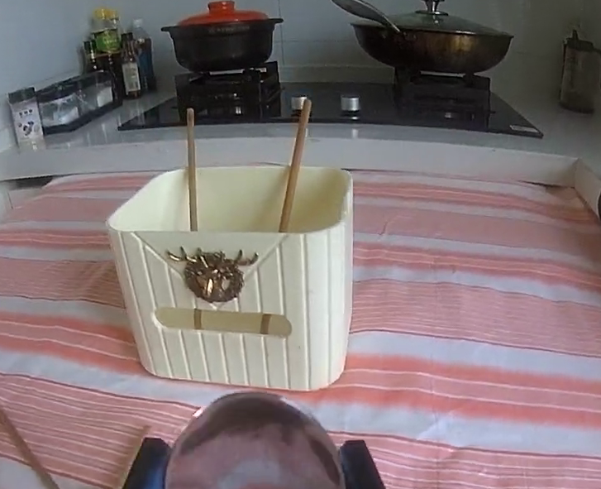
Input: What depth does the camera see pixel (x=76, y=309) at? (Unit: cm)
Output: 45.8 cm
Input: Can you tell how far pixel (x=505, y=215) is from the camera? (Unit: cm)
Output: 63.5 cm
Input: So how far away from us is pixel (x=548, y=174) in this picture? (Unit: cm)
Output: 72.4 cm
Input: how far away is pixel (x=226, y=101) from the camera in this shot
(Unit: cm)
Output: 99.7 cm
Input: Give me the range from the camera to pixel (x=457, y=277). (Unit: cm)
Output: 48.9 cm
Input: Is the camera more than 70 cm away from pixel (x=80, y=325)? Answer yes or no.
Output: no
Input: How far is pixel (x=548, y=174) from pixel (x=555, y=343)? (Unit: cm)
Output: 41.8 cm
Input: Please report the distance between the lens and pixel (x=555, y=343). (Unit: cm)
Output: 39.4 cm
